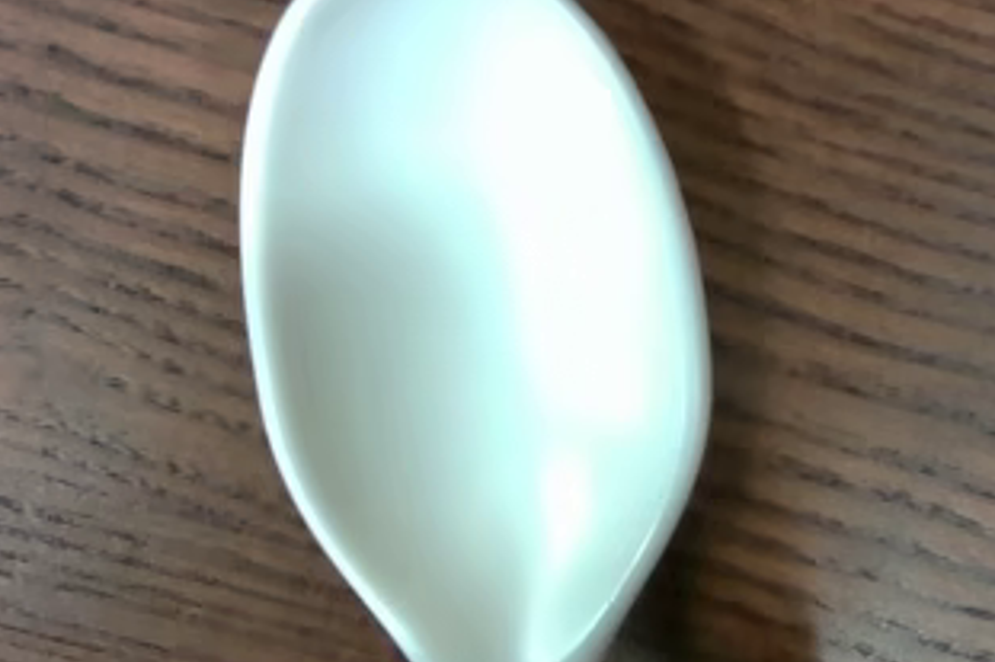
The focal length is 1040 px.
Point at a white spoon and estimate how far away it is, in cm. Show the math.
Pixel: (471, 289)
Edge pixels: (281, 460), (709, 407)
Span in the image = √((709 - 281)² + (460 - 407)²) = 431 px
True span ≈ 3.3 cm
Depth = focal length · true span / span in the image = 1040 · 3.3 / 431 = 8.0 cm
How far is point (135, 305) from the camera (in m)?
0.082
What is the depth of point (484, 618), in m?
0.083
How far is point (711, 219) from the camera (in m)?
0.080
